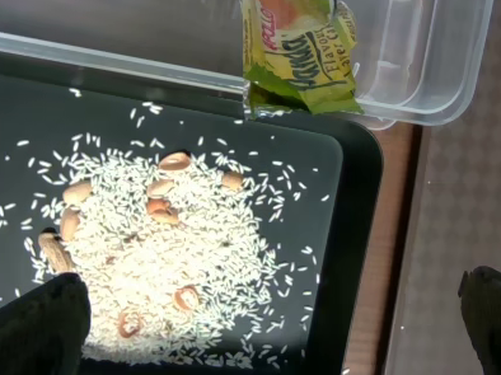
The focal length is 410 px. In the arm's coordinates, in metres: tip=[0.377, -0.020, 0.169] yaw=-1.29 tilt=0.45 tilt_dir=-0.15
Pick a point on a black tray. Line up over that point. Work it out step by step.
Black tray: pixel (1, 95)
Where the gripper would land: (215, 186)
Error right in the picture ≈ -0.125 m
Error up in the picture ≈ 0.055 m
Picture right, in the arm's axes = (cos(yaw), sin(yaw)) = (cos(-1.29), sin(-1.29)) = (0.277, -0.961)
Picture up, in the arm's axes = (-sin(yaw), cos(yaw)) = (0.961, 0.277)
Move = error right · picture right + error up · picture up = -0.125 · (0.277, -0.961) + 0.055 · (0.961, 0.277) = (0.018, 0.135) m
Target = tip + move = (0.377, -0.020) + (0.018, 0.135) = (0.395, 0.115) m
Length of the move = √(0.018² + 0.135²) = 0.136 m
Already lined up (within 0.02 m)? 0.136 ≥ 0.02, so no
